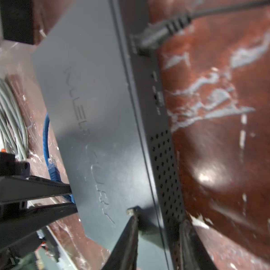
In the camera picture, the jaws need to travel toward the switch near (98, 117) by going up.
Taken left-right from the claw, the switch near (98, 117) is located 1.3 in to the left.
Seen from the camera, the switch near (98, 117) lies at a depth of 3.6 in.
